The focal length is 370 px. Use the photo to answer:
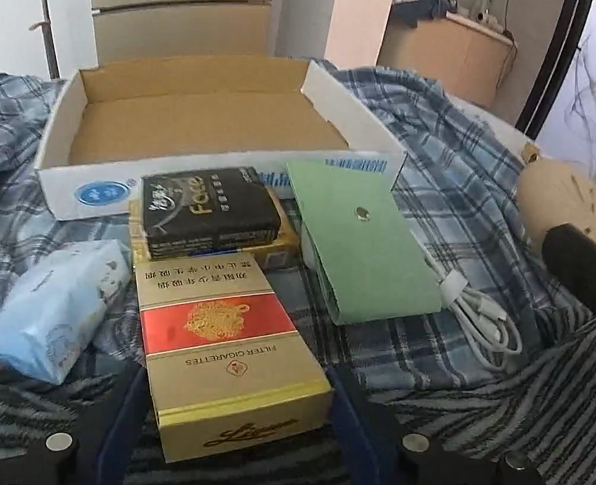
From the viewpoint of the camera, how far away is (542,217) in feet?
0.368

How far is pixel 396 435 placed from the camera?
80 millimetres

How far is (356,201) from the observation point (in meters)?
0.202

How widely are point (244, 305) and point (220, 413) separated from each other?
0.051 meters

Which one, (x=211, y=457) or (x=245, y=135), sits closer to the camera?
(x=211, y=457)

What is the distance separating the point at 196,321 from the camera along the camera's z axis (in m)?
0.127

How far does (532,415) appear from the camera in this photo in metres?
0.132

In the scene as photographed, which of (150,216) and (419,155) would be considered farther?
(419,155)

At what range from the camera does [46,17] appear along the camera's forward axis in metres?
0.802

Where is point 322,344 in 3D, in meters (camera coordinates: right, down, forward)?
(0.013, 0.050, 0.176)

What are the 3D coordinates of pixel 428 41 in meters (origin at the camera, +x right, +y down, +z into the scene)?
(0.565, -0.823, 1.277)

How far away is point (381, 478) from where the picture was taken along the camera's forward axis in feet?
0.216

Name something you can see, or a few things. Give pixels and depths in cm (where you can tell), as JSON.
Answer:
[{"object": "white cable", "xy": [481, 314]}, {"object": "light blue tissue pack", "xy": [62, 308], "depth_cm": 11.9}, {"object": "gold-and-red cigarette carton", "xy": [226, 350], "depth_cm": 11.8}, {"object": "open cardboard box", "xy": [202, 125], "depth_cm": 29.6}, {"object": "black pack", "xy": [208, 210], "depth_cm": 16.5}, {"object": "green pouch", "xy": [363, 243], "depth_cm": 18.2}]

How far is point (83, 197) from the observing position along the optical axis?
0.602 feet

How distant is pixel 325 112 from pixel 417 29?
1.223m

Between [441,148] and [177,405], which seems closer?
[177,405]

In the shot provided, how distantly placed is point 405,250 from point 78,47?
1585mm

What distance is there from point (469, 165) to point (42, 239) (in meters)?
0.351
